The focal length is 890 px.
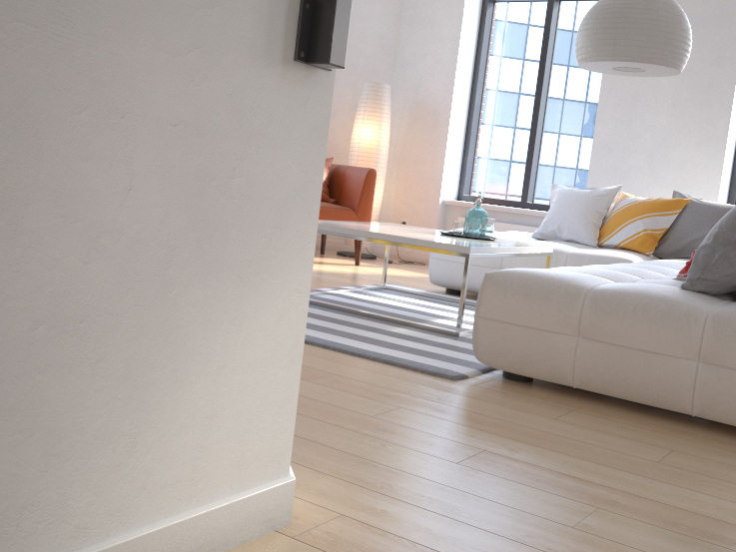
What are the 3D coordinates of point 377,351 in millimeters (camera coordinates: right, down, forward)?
(39, 311, 3655)

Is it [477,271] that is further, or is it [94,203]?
[477,271]

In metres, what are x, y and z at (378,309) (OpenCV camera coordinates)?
(0.06, 0.18, 4.82)

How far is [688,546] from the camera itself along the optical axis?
1995mm

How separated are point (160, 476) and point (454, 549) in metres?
0.65

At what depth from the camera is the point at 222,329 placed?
1.55 meters

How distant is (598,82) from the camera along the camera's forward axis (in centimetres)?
768

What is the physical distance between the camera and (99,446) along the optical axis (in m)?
1.35

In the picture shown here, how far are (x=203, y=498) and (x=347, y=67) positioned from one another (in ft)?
22.7

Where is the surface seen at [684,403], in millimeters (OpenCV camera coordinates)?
(1067, 431, 3085)

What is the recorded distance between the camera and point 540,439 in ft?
8.85

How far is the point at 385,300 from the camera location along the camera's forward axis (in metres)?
5.21

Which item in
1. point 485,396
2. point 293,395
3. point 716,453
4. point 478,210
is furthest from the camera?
point 478,210

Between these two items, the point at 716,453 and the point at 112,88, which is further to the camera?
the point at 716,453

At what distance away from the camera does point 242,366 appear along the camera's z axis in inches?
63.7

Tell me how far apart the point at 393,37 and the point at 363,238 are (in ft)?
13.6

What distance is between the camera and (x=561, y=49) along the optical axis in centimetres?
784

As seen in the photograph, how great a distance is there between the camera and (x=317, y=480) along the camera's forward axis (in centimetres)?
209

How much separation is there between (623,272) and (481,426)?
164cm

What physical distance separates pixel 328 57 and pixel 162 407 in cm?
69

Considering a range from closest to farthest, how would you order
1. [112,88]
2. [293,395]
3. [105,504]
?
[112,88], [105,504], [293,395]

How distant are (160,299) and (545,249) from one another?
388 centimetres
